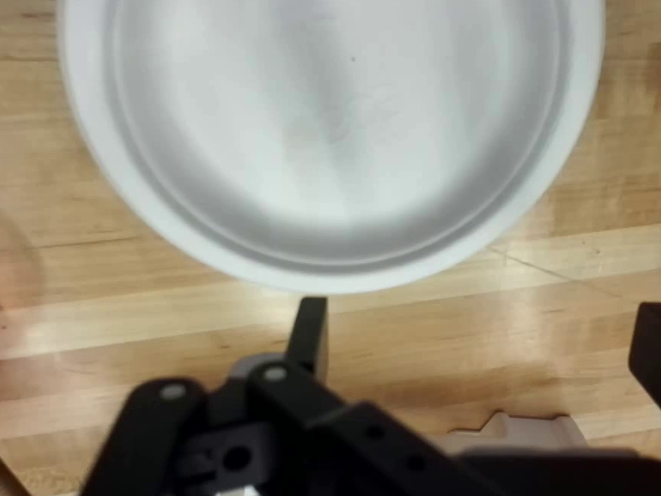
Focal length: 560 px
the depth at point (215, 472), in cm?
Somewhere near 11.2 centimeters.
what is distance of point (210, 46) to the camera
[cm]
The depth is 17.2 centimeters.
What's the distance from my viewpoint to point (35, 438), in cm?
Approximately 28.2 centimeters.
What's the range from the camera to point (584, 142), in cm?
Roughly 20.5 centimeters from the viewpoint.
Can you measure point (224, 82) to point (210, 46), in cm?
Estimated: 1.1 centimeters.
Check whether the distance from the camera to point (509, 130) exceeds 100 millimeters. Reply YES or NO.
YES
